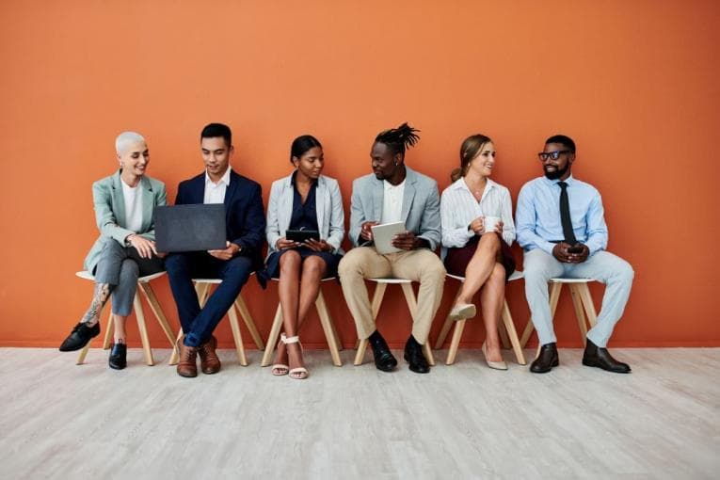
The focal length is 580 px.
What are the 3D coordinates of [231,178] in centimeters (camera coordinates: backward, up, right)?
(-392, 41, -87)

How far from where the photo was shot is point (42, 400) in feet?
9.77

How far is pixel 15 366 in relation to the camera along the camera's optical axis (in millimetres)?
3635

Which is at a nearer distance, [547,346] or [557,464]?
[557,464]

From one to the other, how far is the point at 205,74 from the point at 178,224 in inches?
48.7

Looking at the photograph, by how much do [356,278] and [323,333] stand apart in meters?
0.77

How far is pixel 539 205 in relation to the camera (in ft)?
13.0

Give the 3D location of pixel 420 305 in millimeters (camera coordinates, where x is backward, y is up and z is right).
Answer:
(-3604, -404, 372)

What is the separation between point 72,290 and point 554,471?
350 centimetres

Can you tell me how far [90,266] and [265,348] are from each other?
1.22 meters

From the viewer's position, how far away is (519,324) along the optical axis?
4.21 metres

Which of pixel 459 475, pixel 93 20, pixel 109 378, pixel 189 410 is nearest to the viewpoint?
pixel 459 475

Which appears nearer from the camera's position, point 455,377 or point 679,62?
point 455,377

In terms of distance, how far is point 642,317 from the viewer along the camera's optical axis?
4.21 meters

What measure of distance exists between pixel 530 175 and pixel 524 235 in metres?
0.57

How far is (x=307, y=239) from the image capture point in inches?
145

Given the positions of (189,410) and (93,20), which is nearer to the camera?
(189,410)

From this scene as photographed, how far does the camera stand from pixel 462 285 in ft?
12.5

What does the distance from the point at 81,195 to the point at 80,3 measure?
1350 millimetres

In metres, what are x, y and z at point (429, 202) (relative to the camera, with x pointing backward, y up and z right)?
(-3.90, 0.25, 0.47)

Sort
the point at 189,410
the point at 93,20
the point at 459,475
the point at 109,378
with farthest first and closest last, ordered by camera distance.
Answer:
the point at 93,20 > the point at 109,378 > the point at 189,410 > the point at 459,475

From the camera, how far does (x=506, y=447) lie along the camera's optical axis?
2354 mm

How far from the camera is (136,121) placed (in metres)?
4.15
